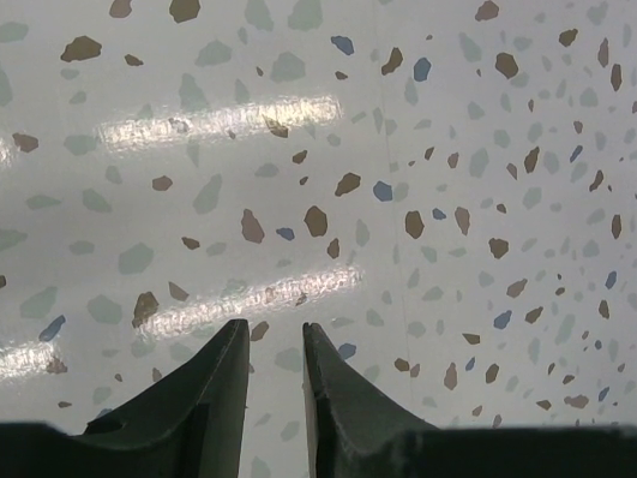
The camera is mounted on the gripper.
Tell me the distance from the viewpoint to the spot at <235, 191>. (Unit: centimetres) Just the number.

26.2

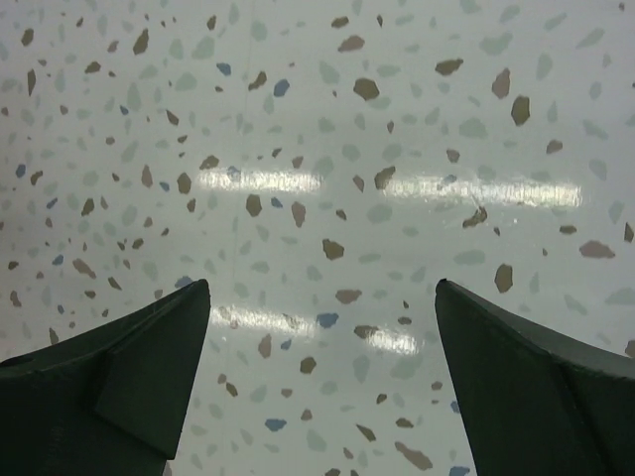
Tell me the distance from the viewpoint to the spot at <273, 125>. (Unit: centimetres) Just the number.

32.2

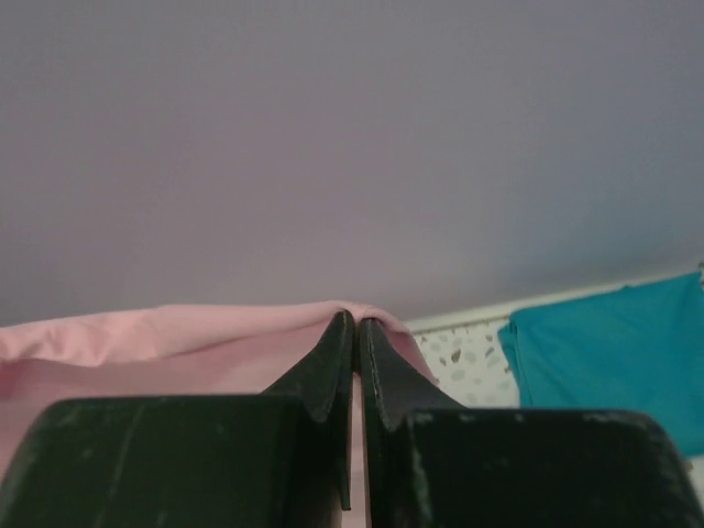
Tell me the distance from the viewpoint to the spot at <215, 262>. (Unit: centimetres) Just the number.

52.0

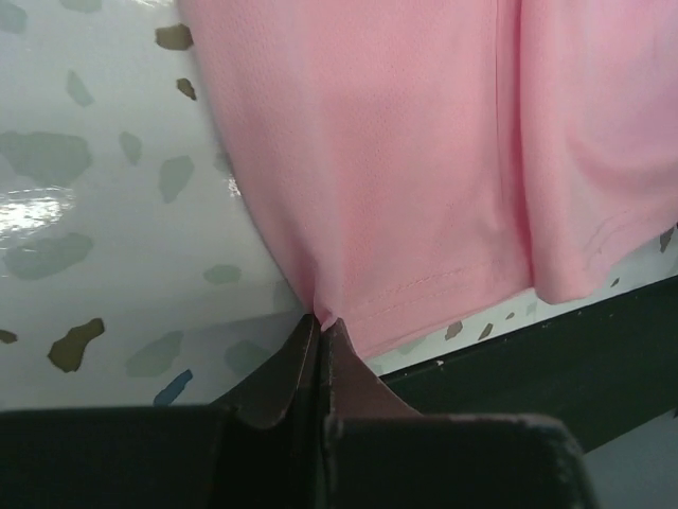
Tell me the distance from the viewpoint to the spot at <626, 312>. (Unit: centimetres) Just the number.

23.9

